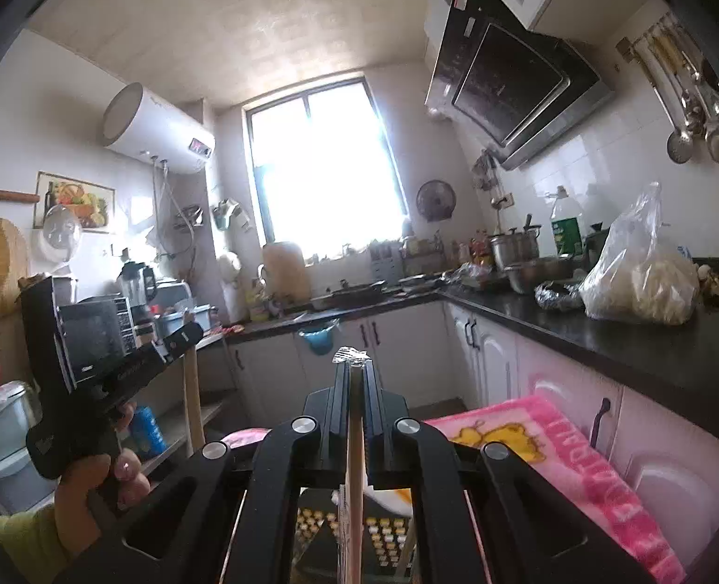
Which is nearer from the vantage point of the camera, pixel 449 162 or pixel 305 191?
pixel 449 162

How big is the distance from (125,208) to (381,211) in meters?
1.795

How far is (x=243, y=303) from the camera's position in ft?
6.696

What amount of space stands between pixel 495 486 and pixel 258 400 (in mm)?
1774

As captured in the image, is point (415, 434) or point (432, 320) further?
point (432, 320)

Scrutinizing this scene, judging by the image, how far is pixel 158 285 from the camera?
1.283 m

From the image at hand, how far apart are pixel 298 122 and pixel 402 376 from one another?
2179 mm

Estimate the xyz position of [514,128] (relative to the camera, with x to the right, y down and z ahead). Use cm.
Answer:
(69.4, -73.3, 99.1)

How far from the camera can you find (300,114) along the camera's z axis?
214.6cm

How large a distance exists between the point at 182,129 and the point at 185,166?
0.327 metres

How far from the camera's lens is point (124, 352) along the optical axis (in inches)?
31.58

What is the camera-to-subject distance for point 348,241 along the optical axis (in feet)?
6.991

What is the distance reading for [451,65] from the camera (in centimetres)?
88.3

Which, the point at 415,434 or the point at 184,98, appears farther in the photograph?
the point at 184,98

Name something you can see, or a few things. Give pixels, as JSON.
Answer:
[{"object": "dark slotted holder", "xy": [387, 545]}]

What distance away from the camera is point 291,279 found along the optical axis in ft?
6.694

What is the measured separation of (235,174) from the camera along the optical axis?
206.0 cm

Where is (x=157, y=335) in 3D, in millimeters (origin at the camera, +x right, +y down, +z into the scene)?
(-880, 185, 1012)
